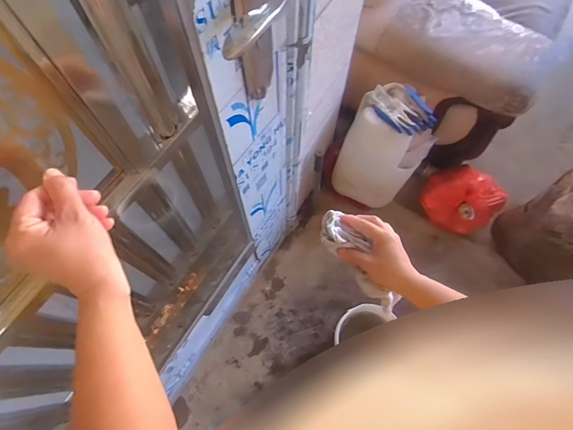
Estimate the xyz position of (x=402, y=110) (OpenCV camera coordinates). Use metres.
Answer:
(0.368, -0.334, 1.148)

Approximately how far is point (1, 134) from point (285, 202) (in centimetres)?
88.2

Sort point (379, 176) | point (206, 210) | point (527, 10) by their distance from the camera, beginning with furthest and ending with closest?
point (527, 10) → point (379, 176) → point (206, 210)

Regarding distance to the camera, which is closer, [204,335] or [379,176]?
[204,335]

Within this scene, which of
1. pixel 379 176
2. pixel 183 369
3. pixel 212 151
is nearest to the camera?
pixel 212 151

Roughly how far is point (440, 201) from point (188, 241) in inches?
41.51

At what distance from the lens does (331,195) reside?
1523 mm

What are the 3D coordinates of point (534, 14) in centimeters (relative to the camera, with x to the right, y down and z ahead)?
(98.8, -80.1, 144.1)

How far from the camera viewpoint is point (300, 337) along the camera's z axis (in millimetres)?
1301

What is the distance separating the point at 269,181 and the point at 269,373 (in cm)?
72.0

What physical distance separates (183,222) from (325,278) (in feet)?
2.779

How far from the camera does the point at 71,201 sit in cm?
30.7

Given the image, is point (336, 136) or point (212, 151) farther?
point (336, 136)

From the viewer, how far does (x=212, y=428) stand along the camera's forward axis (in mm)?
1172

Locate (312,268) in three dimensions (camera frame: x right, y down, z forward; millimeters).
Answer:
(100, 209, 1406)

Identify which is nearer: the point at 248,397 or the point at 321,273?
the point at 248,397

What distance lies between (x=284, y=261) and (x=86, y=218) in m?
1.119

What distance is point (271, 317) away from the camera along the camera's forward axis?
4.330 feet

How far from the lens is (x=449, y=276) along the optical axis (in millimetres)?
1451

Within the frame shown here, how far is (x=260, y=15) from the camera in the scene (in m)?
0.411

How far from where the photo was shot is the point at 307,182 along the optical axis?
4.058 feet

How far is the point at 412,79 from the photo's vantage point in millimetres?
1437

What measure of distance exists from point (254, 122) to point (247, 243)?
18.03 inches
